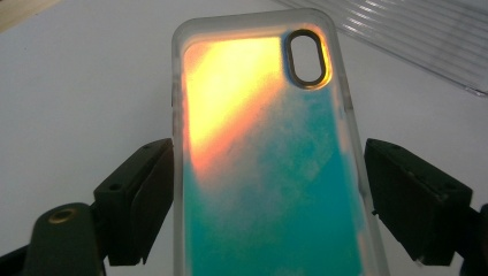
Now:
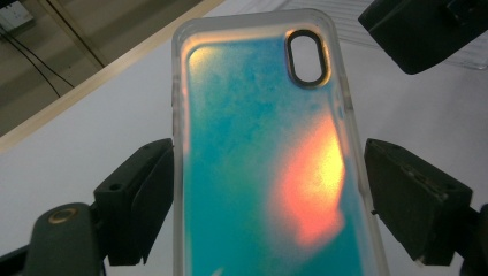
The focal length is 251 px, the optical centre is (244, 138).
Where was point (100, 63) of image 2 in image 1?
out of view
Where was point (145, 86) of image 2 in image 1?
[66, 53]
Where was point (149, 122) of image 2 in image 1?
[74, 114]
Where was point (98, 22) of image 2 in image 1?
out of view
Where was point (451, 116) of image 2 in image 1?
[452, 151]
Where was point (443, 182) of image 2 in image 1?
on the gripper
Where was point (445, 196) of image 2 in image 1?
on the gripper
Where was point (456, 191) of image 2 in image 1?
on the gripper
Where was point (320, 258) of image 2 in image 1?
moved
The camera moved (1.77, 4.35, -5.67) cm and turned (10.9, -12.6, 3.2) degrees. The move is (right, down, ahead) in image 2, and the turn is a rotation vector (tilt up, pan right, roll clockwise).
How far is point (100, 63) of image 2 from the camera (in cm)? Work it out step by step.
Match in image 1: out of view, so can't triangulate
Depth ≈ 131.8 cm
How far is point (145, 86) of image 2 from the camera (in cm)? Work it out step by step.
Match in image 1: (66, 53)
Lens distortion: small
Corrected for the turn = (66, 53) rotated by (-10.9, 12.6, -3.2) degrees = (141, 117)
Shift in y = 117 - 86 = 31 px
Pixels from centre = 117 - 138 = -21 px
Depth = (focal length * move down - pixels from centre * move ahead) / shift = (251 * 4.35 - (-21) * (-5.67)) / 31 = (1091.85 - 119.07) / 31 = 972.78 / 31 = 31.4 cm
